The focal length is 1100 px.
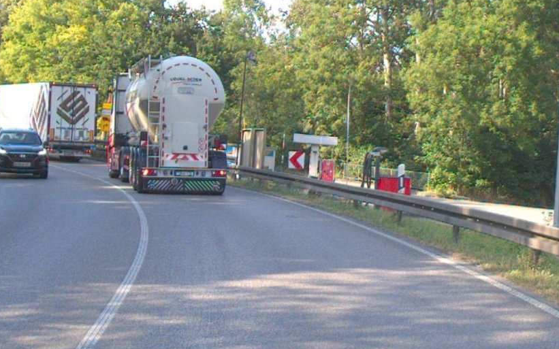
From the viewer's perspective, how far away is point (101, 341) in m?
8.59

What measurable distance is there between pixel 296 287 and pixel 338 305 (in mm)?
1392

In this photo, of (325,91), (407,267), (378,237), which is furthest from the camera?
(325,91)

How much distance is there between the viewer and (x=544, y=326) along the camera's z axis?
948 cm

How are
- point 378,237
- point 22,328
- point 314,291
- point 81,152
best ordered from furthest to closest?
point 81,152, point 378,237, point 314,291, point 22,328

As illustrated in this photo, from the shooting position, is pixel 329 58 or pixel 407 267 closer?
pixel 407 267

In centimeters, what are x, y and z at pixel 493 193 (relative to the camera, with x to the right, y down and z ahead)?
(1240, 106, 6329)

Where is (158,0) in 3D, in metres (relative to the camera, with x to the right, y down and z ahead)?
(-8.57, -11.76, 77.83)

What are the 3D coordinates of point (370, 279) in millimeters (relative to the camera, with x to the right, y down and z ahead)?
(1057, 1163, 12717)

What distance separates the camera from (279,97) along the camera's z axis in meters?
59.7

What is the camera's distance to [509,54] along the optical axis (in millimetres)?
58200

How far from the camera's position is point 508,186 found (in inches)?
2464

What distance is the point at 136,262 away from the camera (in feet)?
46.9

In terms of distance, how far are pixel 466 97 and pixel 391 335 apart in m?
52.0

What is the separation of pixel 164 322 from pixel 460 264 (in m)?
5.95

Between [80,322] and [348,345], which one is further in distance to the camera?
[80,322]

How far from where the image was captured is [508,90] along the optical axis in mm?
60049

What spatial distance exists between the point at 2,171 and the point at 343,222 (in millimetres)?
21216

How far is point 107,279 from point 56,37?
68888mm

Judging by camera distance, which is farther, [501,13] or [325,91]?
[325,91]

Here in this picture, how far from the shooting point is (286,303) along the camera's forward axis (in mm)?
10736

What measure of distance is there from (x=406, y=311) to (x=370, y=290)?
4.91 feet

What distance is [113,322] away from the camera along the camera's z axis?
9605mm
